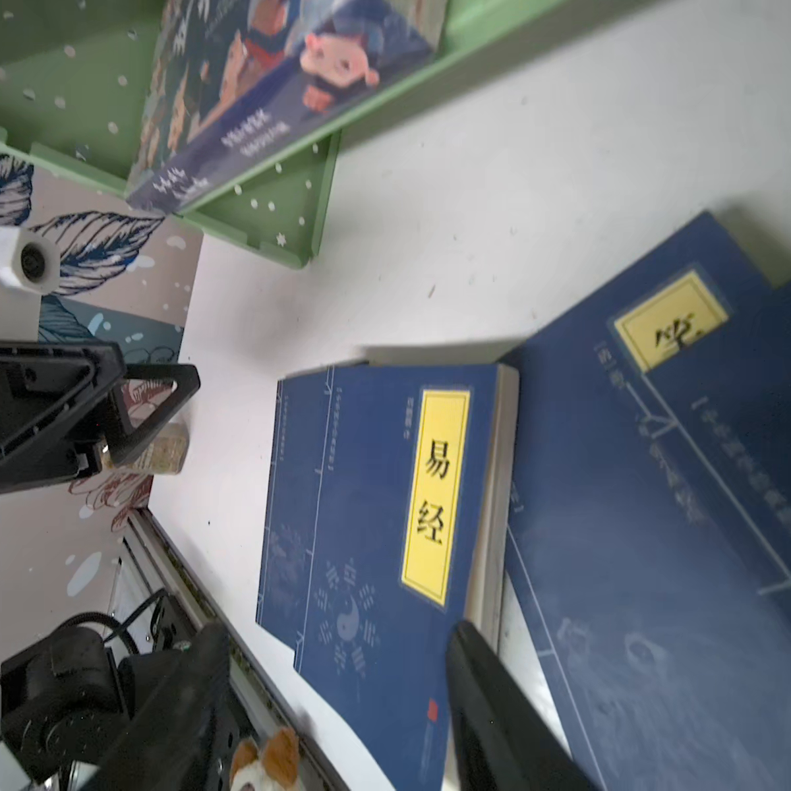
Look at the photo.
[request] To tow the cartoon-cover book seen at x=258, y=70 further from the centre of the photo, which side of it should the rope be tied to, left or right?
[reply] Left.
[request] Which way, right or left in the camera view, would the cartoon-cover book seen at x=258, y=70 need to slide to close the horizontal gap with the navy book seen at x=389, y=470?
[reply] Right.
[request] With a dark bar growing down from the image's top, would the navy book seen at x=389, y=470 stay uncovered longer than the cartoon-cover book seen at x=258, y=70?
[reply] Yes.
